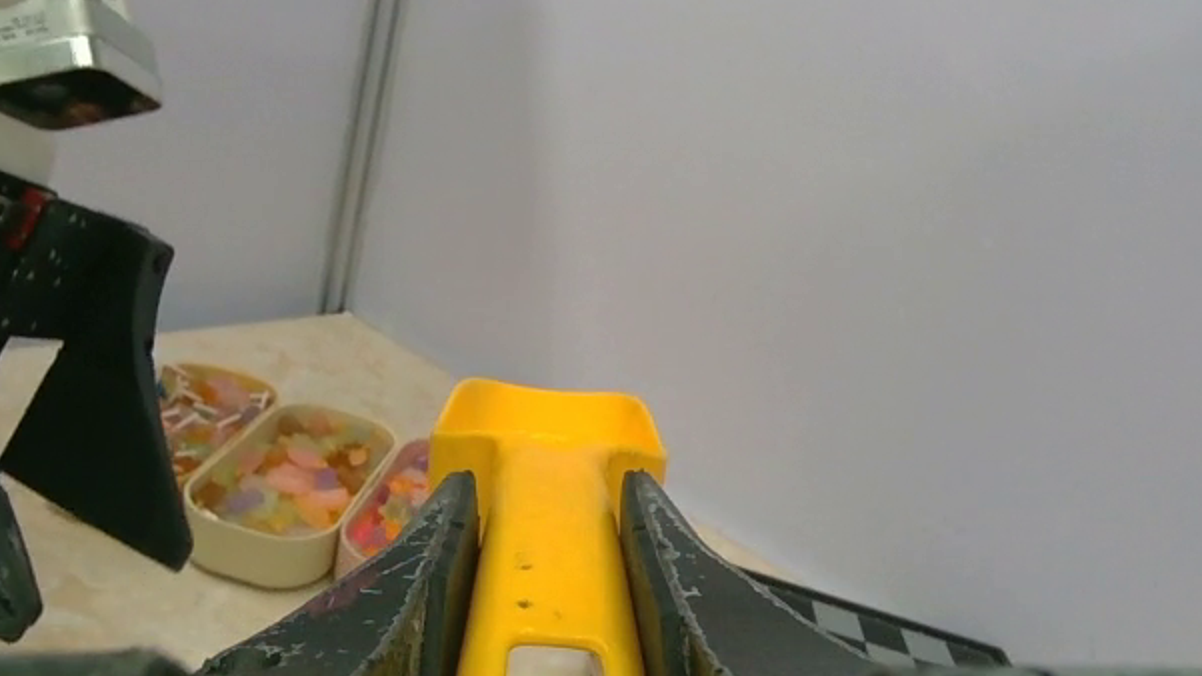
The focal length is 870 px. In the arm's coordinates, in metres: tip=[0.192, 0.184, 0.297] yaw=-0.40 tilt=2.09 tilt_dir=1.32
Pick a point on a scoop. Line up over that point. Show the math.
Scoop: at (547, 547)
Spot straight below the gripper: (552, 500)
Gap right in the image: about -0.001 m
Gap up in the image: about -0.018 m
Image right, in the arm's axes = (cos(yaw), sin(yaw)) = (cos(-0.40), sin(-0.40)) = (0.921, -0.389)
Image up, in the arm's axes = (-sin(yaw), cos(yaw)) = (0.389, 0.921)
Move = gap right * image right + gap up * image up = -0.001 * (0.921, -0.389) + (-0.018) * (0.389, 0.921) = (-0.008, -0.016) m
Target = tip + move = (0.192, 0.184) + (-0.008, -0.016) = (0.184, 0.168) m
Distance to move = sqrt((-0.008)^2 + (-0.016)^2) = 0.018 m
Lined up before moving (within 0.02 m)? 0.018 < 0.02, so yes
